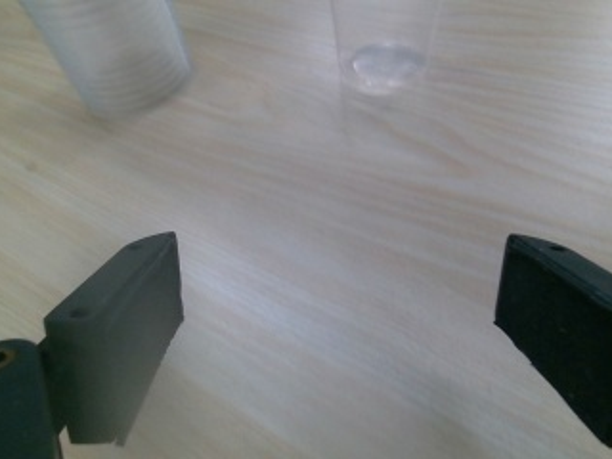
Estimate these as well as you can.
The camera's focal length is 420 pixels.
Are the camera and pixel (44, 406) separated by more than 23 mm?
yes
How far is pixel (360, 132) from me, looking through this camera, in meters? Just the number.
0.207
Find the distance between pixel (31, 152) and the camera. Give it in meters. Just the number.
0.226
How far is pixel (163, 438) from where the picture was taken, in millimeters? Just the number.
135
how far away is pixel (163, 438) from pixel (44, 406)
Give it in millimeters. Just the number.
97
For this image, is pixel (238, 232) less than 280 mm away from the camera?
yes
